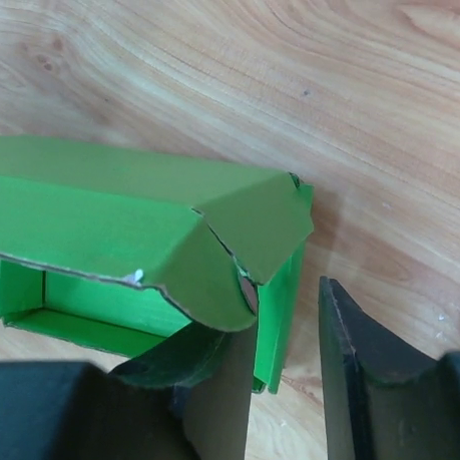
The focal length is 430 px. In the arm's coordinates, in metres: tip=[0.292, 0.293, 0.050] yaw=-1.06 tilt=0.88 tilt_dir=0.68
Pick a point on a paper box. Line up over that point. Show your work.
Paper box: pixel (145, 241)
Where the gripper would land: (286, 281)
Gap right in the picture ≈ -0.003 m
Gap up in the picture ≈ 0.019 m
Picture right, in the arm's axes = (cos(yaw), sin(yaw)) = (cos(-1.06), sin(-1.06)) = (0.489, -0.872)
Picture up, in the arm's axes = (-sin(yaw), cos(yaw)) = (0.872, 0.489)
Move = gap right × picture right + gap up × picture up = -0.003 × (0.489, -0.872) + 0.019 × (0.872, 0.489) = (0.015, 0.012) m
Goal = tip + move = (0.292, 0.293) + (0.015, 0.012) = (0.307, 0.305) m
Distance to move = √(0.015² + 0.012²) = 0.019 m
Lined up to begin with (within 0.02 m)? 0.019 < 0.02, so yes
